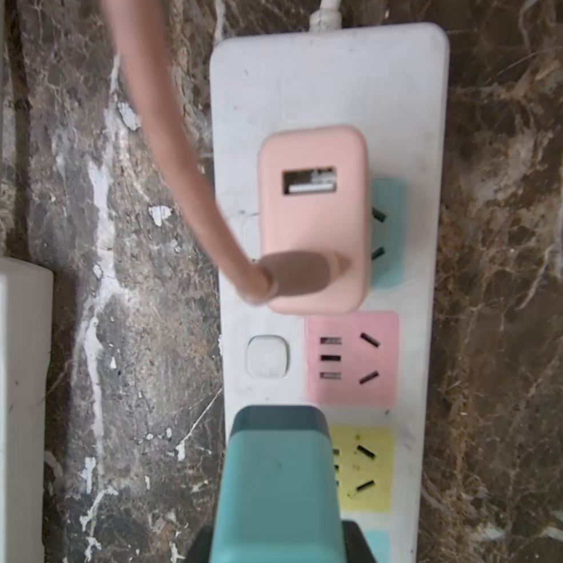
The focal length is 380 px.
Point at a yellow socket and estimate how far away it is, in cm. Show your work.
Pixel: (365, 468)
Endpoints: (360, 511), (362, 426)
Apparent span = √((362 - 360)² + (511 - 426)²) = 85 px
Real span ≈ 3.4 cm
Distance = focal length · real span / apparent span = 380 · 3.4 / 85 = 15.2 cm
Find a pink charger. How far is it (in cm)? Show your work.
Pixel: (315, 217)
Endpoints: (259, 220), (371, 220)
Apparent span = 371 - 259 = 112 px
Real span ≈ 2.6 cm
Distance = focal length · real span / apparent span = 380 · 2.6 / 112 = 8.8 cm
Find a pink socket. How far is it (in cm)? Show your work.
Pixel: (352, 360)
Endpoints: (305, 359), (398, 359)
Apparent span = 398 - 305 = 93 px
Real span ≈ 3.4 cm
Distance = focal length · real span / apparent span = 380 · 3.4 / 93 = 13.9 cm
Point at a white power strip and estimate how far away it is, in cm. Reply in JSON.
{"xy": [323, 74], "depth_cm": 12.5}
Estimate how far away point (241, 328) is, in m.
0.146
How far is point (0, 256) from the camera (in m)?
0.171
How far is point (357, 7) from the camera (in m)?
0.147
